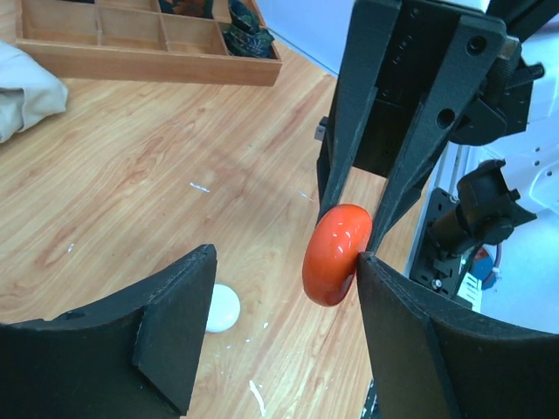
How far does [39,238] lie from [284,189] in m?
0.288

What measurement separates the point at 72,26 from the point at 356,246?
527 mm

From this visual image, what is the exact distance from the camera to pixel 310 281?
0.483ft

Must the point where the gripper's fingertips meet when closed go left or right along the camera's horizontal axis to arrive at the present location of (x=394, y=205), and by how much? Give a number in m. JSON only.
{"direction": "right", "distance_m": 0.053}

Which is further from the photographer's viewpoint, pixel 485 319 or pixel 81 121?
pixel 81 121

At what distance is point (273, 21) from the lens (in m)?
0.732

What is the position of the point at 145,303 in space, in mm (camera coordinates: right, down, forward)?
(-34, 22, 84)

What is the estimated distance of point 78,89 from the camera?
0.442 metres

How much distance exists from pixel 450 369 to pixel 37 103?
0.449m

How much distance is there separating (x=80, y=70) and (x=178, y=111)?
0.131 meters

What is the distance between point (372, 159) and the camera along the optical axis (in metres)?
0.218

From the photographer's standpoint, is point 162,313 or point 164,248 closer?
point 162,313

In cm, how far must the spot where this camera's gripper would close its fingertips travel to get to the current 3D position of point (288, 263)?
27.8

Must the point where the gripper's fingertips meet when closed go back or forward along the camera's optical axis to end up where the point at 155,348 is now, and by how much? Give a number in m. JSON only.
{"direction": "back", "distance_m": 0.065}

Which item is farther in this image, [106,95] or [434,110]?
[106,95]

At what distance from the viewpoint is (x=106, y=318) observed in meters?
0.070

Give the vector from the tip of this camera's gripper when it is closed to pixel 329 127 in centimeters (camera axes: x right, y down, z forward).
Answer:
(2.7, -6.8, 5.1)

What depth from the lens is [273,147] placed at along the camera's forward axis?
0.512 meters

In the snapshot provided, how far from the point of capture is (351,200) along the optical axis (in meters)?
0.512

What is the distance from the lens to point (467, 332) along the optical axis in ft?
0.200

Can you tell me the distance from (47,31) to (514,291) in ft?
2.573

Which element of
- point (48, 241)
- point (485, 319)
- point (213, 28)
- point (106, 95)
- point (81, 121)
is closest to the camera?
point (485, 319)

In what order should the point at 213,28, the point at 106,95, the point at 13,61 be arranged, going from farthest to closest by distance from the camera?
1. the point at 213,28
2. the point at 106,95
3. the point at 13,61

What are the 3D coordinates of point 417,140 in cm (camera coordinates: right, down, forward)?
(6.3, -3.5, 16.3)

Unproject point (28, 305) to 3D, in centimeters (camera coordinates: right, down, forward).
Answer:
(-23.5, 8.6, 30.9)

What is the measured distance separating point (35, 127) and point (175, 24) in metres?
0.255

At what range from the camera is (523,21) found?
0.210 metres
